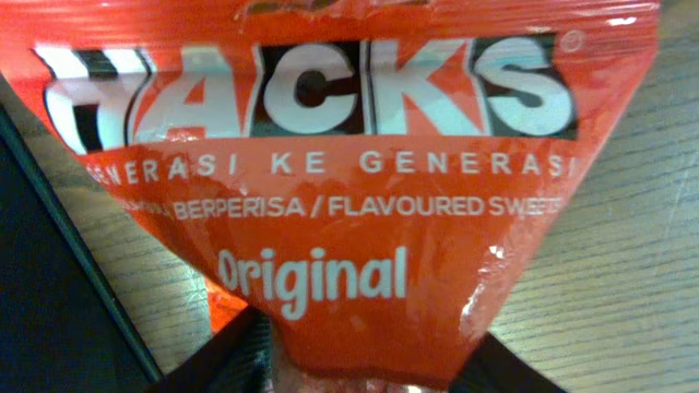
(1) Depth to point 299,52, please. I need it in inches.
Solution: 3.1 in.
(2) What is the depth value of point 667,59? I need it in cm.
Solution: It's roughly 8.4 cm from the lens.
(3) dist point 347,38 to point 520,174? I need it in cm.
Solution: About 4.7 cm.
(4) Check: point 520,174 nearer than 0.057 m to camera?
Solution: No.
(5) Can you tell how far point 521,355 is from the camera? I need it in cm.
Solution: 11.9 cm from the camera.
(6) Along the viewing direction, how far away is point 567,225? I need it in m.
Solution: Estimated at 0.101 m.
